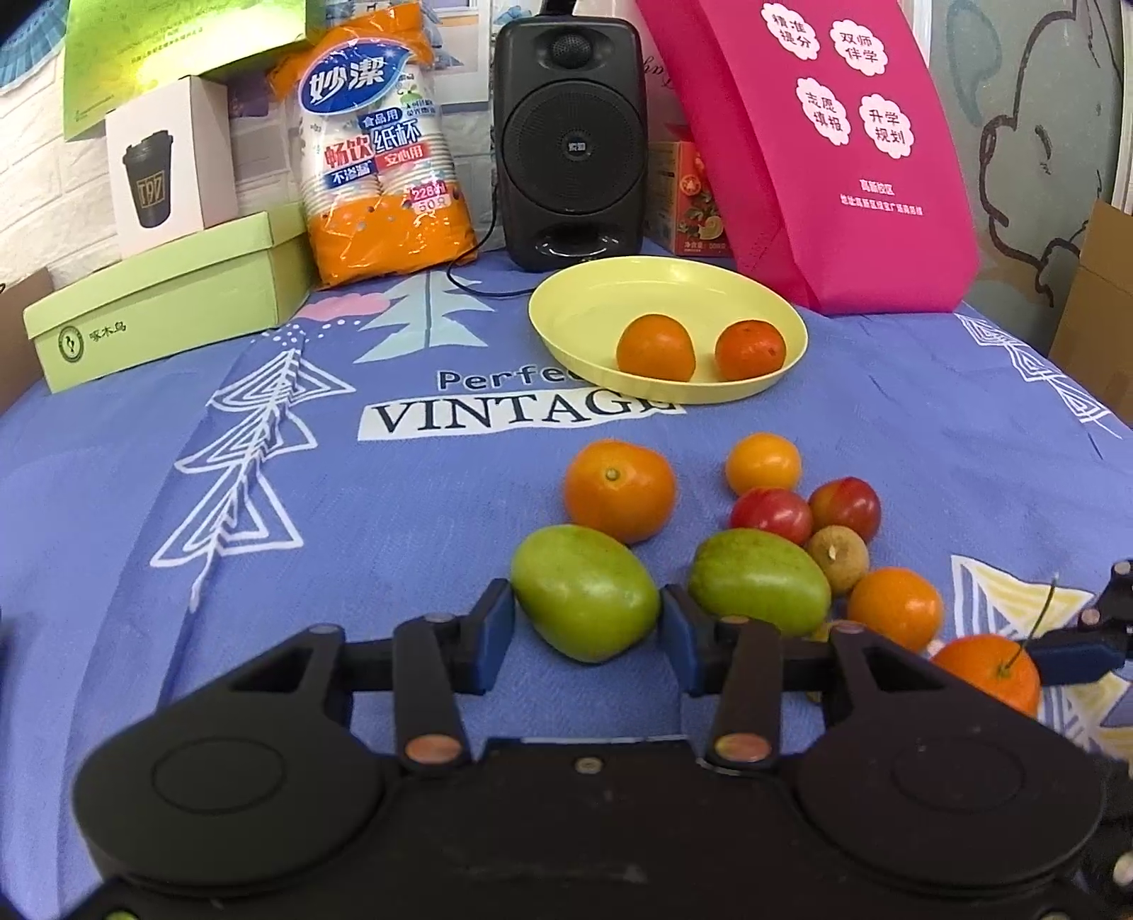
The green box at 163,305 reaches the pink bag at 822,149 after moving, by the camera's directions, 536 mm right, 138 mm up and 48 mm forward.
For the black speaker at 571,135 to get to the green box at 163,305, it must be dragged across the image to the left.
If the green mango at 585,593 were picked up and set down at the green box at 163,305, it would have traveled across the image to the left.
